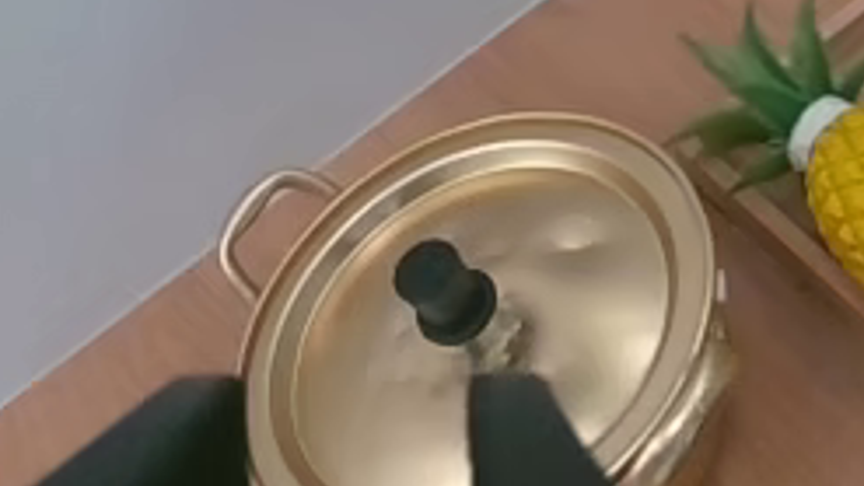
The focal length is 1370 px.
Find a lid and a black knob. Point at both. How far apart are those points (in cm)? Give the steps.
Lid: at (536, 243), depth ≈ 44.7 cm
Black knob: at (452, 295), depth ≈ 41.7 cm
Gap in the image plane ≈ 2.9 cm
Depth gap = 44.7 - 41.7 = 3.0 cm
Straight-line distance = √(gap in the image plane² + depth gap²) = √(2.9² + 3.0²) = 4.2 cm
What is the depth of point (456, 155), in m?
0.488
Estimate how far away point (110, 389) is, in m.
0.589
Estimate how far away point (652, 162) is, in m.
0.450
